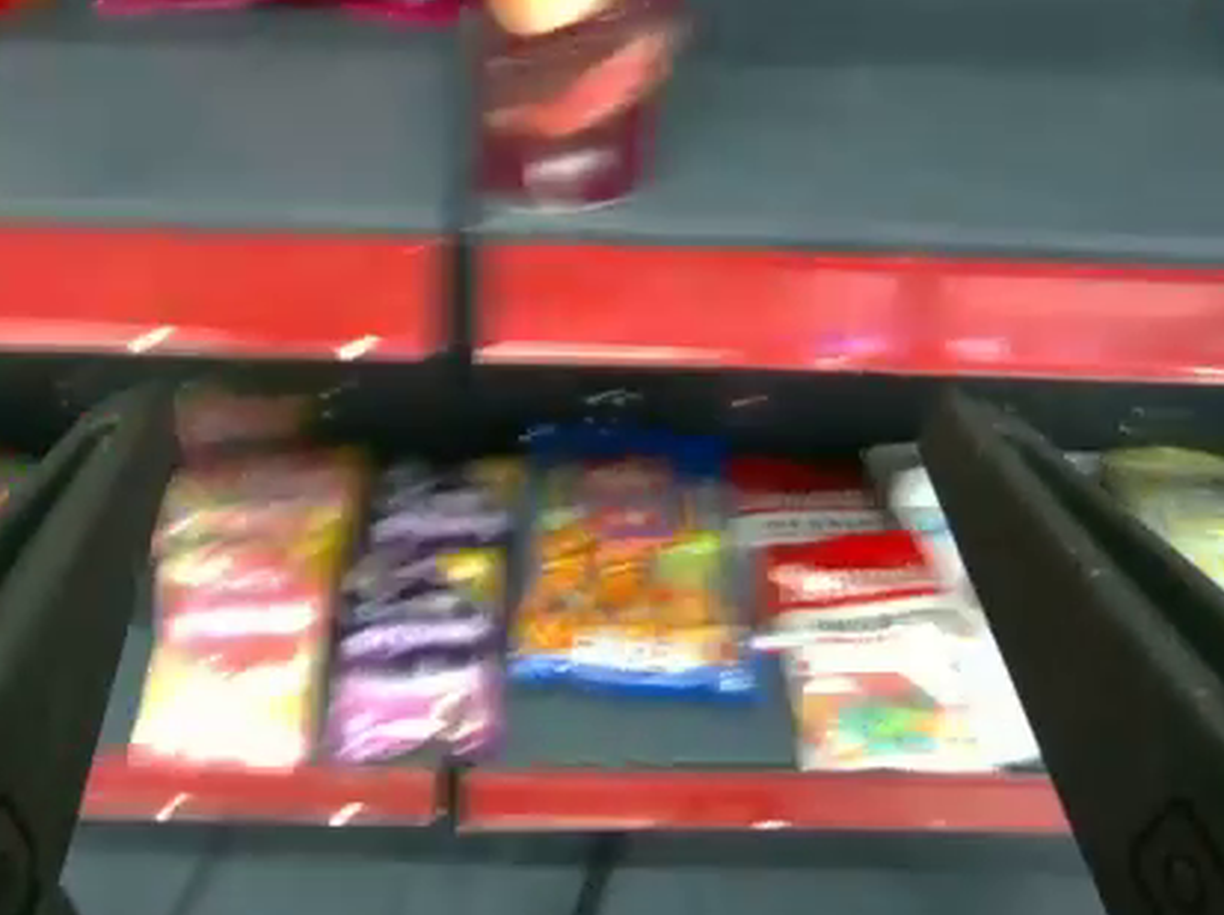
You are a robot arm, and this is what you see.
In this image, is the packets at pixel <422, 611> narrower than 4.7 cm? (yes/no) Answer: No.
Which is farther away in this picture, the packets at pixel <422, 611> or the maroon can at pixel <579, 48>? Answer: Looks like the packets.
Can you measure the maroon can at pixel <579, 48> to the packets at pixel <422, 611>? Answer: Best guess: 46.0 cm.
